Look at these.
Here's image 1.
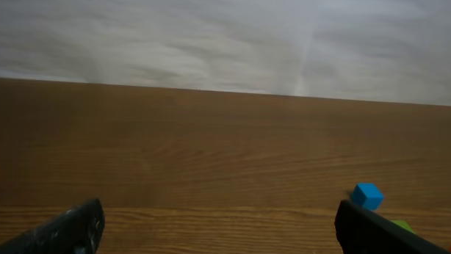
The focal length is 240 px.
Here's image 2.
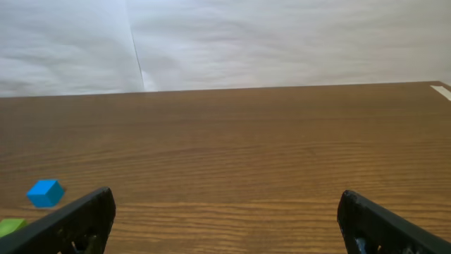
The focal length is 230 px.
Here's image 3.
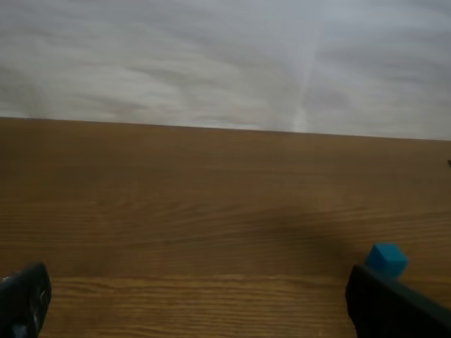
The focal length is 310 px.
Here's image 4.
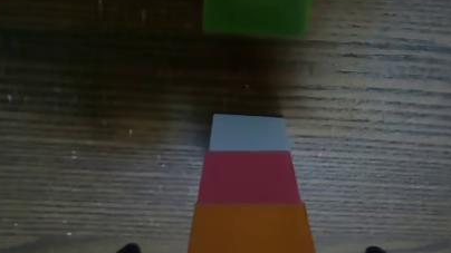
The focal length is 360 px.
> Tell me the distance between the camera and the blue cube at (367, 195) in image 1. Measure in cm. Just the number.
32.8
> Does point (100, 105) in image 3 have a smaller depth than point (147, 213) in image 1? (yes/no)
no
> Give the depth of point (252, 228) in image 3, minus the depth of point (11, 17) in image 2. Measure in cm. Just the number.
-15.6
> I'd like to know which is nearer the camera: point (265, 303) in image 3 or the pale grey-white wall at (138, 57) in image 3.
point (265, 303) in image 3
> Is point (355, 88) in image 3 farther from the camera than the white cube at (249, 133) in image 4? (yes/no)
yes
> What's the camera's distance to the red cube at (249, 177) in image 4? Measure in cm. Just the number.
9.4
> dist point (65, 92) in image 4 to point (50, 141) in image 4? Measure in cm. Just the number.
2.2
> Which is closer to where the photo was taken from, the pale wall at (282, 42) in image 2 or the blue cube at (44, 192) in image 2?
blue cube
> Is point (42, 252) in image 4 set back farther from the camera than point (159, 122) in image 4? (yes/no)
yes
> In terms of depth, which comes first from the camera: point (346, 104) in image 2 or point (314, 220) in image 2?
point (314, 220) in image 2
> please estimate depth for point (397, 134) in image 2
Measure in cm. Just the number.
42.1
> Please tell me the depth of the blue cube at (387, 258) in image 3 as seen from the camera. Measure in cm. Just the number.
34.0
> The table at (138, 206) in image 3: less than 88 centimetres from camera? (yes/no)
yes
